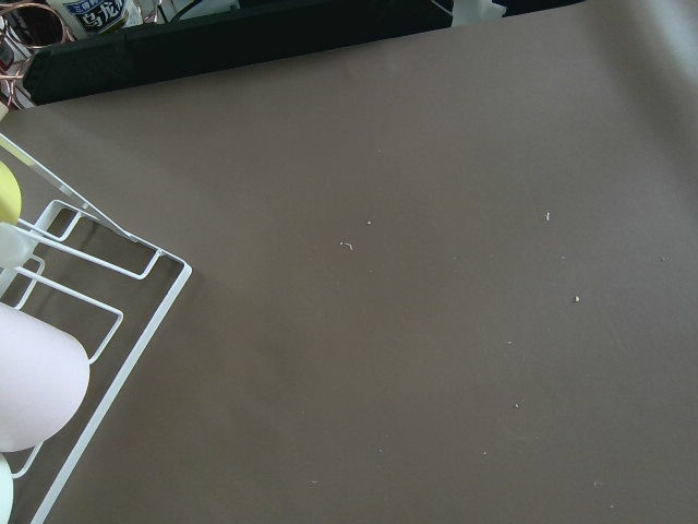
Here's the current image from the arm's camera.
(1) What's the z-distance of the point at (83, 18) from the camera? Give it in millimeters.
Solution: 423 millimeters
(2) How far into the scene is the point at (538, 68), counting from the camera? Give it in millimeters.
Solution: 462 millimeters
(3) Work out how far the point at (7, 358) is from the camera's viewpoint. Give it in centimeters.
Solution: 24.8 centimeters
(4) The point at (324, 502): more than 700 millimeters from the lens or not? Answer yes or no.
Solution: no
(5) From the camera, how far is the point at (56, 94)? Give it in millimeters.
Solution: 460 millimeters
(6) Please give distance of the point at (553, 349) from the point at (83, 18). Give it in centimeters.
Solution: 46.7 centimeters
